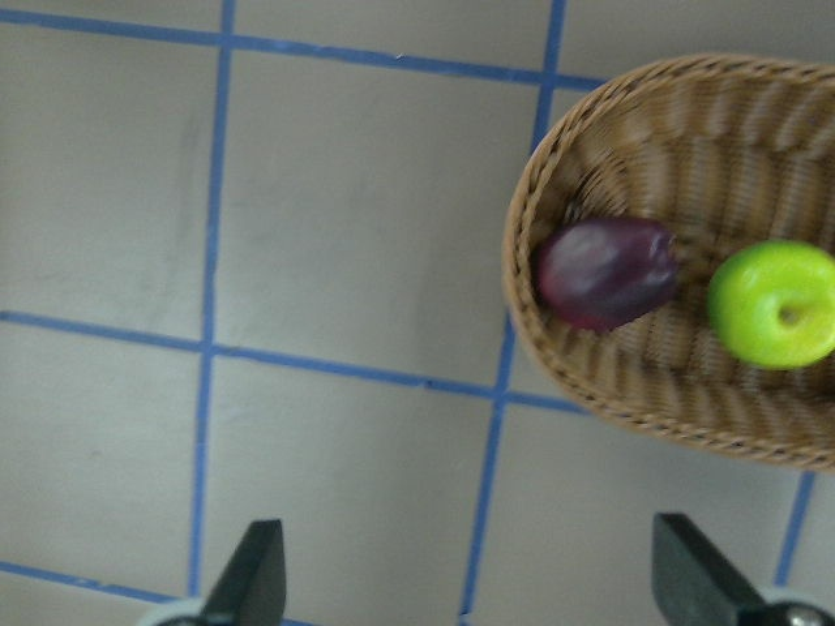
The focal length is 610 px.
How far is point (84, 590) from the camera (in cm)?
54.4
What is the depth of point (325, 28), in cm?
43.5
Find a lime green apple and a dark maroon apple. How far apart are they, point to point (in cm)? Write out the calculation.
Lime green apple: pixel (773, 292), depth ≈ 38.2 cm
Dark maroon apple: pixel (604, 270), depth ≈ 38.1 cm
Gap across the image ≈ 10.7 cm
Depth gap = 38.2 - 38.1 = 0.1 cm
Distance = sqrt(gap across the image^2 + depth gap^2) = sqrt(10.7^2 + 0.1^2) = 10.7 cm
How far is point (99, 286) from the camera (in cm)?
48.9
